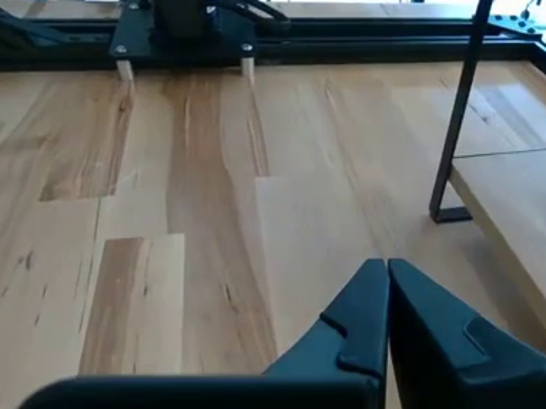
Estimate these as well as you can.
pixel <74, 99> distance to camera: 41 centimeters
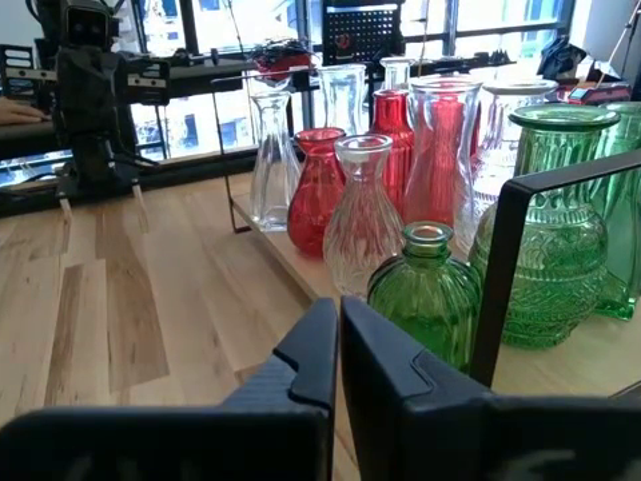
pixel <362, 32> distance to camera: 238 centimeters
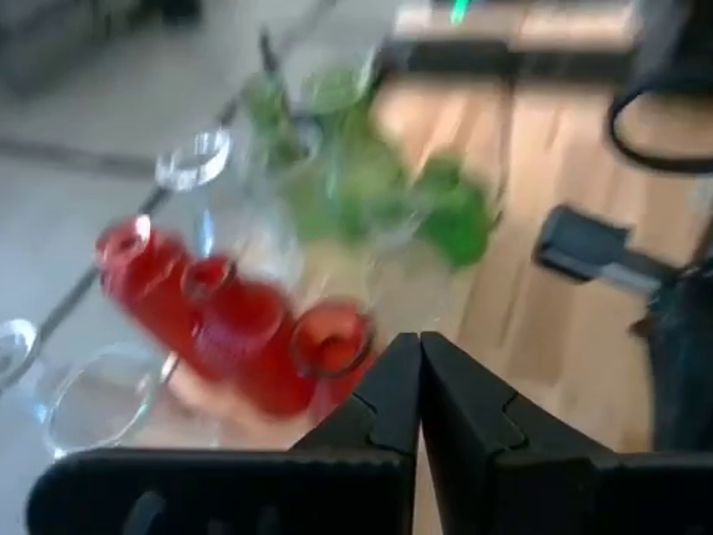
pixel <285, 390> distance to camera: 30 centimeters
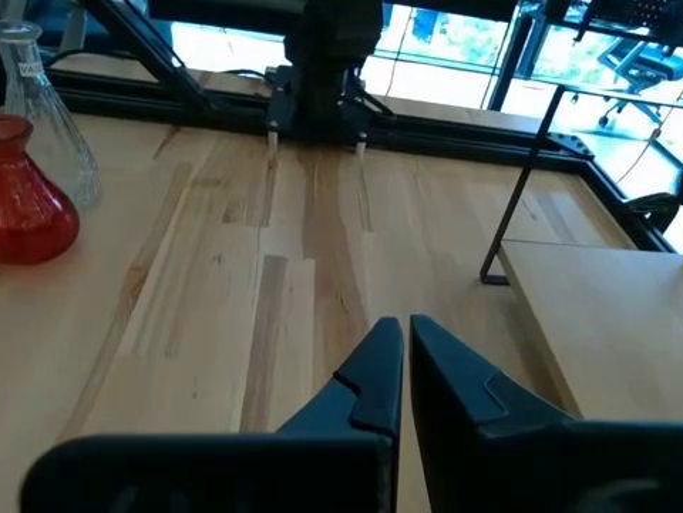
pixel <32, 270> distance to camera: 36 centimeters
